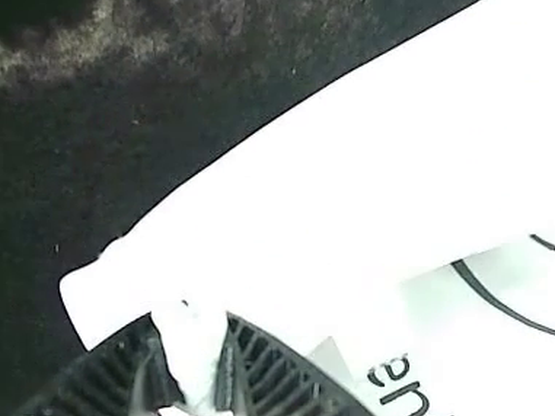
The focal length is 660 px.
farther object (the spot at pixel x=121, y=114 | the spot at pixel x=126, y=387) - The spot at pixel x=121, y=114
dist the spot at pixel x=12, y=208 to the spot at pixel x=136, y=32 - 6.0 cm
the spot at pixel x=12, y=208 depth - 18.3 cm
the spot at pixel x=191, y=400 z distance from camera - 12.4 cm
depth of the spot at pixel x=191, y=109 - 17.5 cm
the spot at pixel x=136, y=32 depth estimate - 17.0 cm
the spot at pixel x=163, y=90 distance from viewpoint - 17.4 cm
